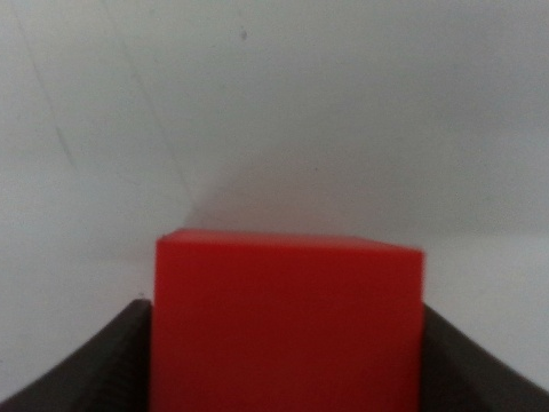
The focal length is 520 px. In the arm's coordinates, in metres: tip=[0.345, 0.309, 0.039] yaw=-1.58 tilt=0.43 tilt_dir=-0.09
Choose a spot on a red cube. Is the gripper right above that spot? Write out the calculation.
Red cube: pixel (287, 321)
Where the gripper would land: (273, 342)
Offset right in the image ≈ 0.000 m
Offset up in the image ≈ 0.008 m
Image right, in the arm's axes = (cos(yaw), sin(yaw)) = (cos(-1.58), sin(-1.58)) = (-0.009, -1.000)
Image up, in the arm's axes = (-sin(yaw), cos(yaw)) = (1.000, -0.009)
Move = offset right × image right + offset up × image up = 0.000 × (-0.009, -1.000) + 0.008 × (1.000, -0.009) = (0.008, 0.000) m
New position = tip + move = (0.345, 0.309) + (0.008, 0.000) = (0.353, 0.309) m
Length of the move = √(0.008² + 0.000²) = 0.008 m
Lined up (within 0.02 m)? 0.008 < 0.02, so yes
